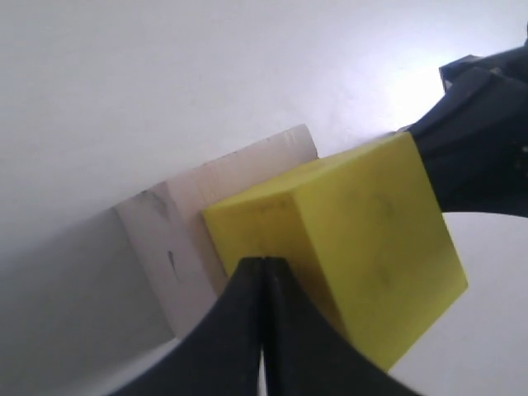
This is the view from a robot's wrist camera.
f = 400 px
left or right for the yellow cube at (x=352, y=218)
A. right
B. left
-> A. right
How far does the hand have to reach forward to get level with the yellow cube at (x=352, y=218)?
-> 0.3 in
